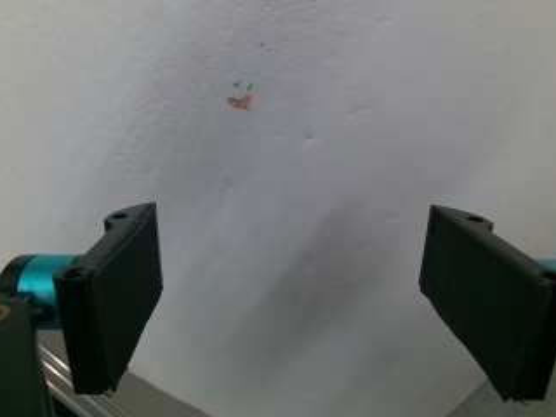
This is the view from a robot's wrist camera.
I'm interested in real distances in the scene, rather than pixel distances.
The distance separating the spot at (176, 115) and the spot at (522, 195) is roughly 139 mm.
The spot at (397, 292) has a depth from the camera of 161 mm.
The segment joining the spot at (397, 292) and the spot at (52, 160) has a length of 163 mm.
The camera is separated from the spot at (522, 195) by 147 mm.
